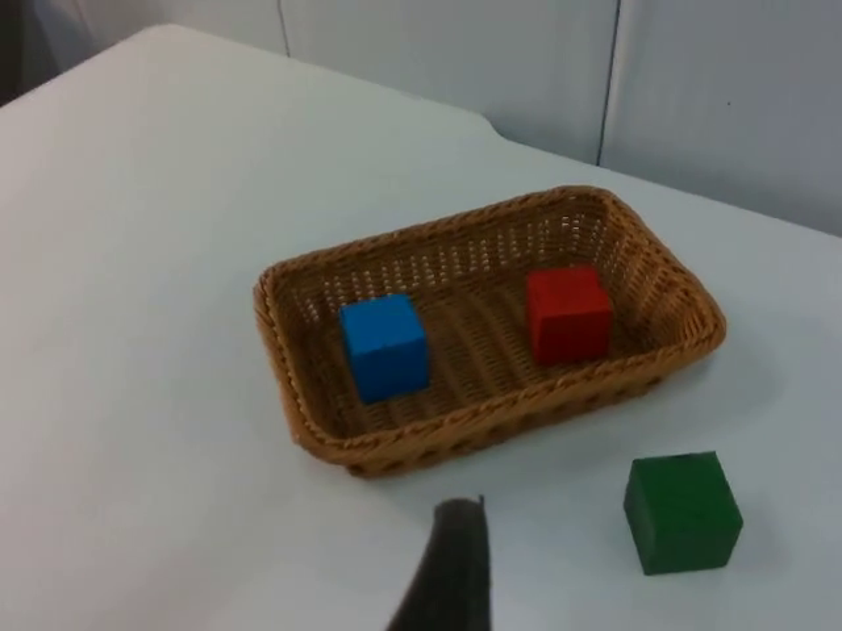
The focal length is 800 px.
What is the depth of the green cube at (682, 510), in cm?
45.1
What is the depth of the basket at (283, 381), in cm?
54.8
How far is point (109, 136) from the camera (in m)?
0.84
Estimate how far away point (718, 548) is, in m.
0.45
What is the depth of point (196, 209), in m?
0.75
